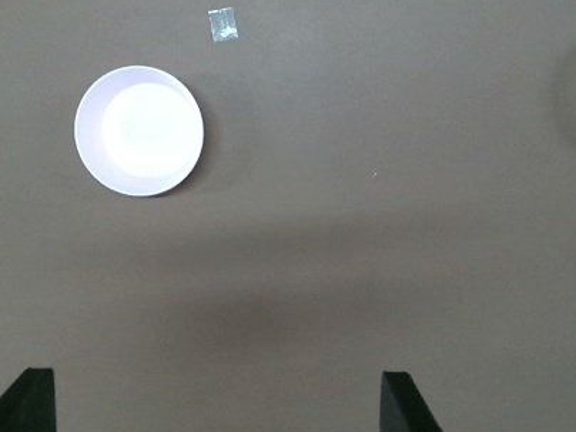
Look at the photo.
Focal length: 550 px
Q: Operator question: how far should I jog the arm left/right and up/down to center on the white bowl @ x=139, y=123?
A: Left by 10.4 centimeters, then up by 7.7 centimeters
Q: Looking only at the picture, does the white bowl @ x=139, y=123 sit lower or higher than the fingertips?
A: Higher
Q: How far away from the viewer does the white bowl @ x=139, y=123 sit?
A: 54.1 centimeters
